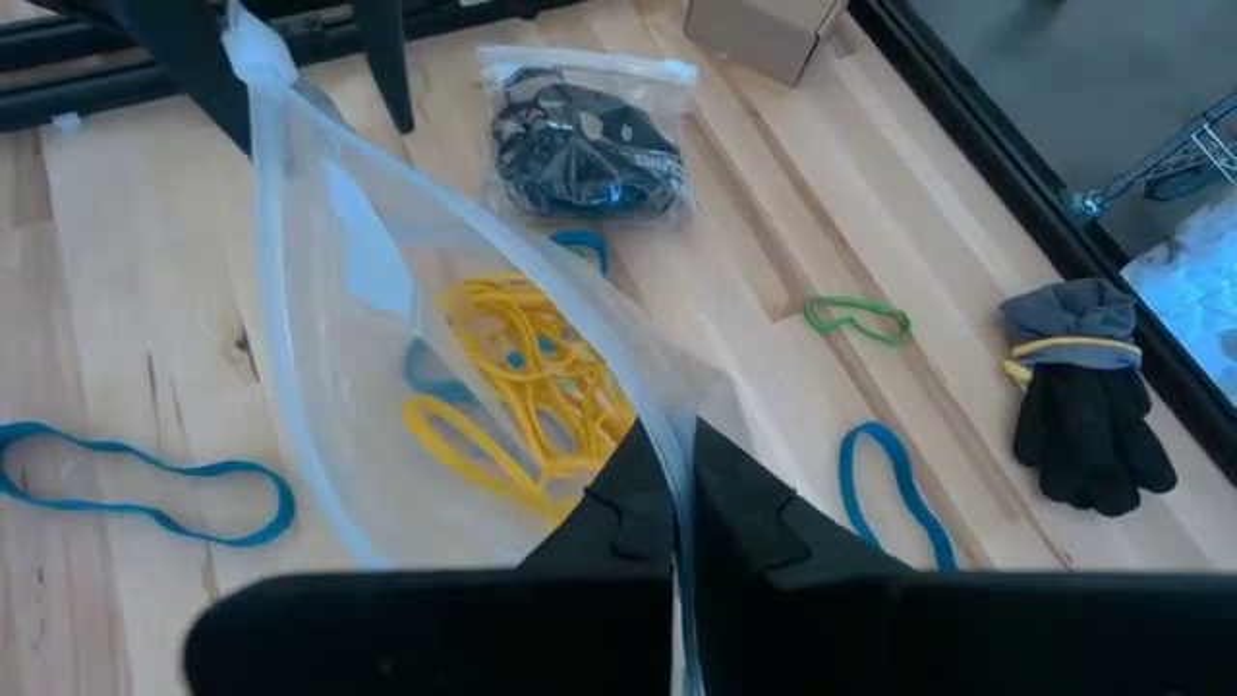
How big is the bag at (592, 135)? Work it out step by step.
Actual size ~ 13.1 cm
Edges: (489, 129), (680, 141)
Size in the image = sqrt((680 - 489)**2 + (141 - 129)**2) = 191 px
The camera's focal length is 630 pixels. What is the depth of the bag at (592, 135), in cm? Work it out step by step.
Distance = focal length * actual size / size in the image = 630 * 13.1 / 191 = 43.2 cm
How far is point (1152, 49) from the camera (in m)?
1.875
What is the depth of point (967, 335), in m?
0.432
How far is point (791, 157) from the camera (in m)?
0.481
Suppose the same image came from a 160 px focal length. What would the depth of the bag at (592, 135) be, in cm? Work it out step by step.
Distance = focal length * actual size / size in the image = 160 * 13.1 / 191 = 11.0 cm
